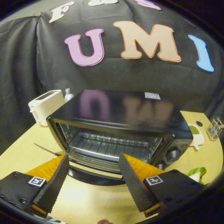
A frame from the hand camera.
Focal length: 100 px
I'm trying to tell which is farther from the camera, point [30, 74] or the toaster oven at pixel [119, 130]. point [30, 74]
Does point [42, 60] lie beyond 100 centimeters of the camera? Nope
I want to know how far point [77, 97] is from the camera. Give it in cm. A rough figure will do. 31
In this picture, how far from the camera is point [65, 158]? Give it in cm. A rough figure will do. 12
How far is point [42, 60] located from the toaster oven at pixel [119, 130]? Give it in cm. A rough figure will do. 86
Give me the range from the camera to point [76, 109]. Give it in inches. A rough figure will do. 10
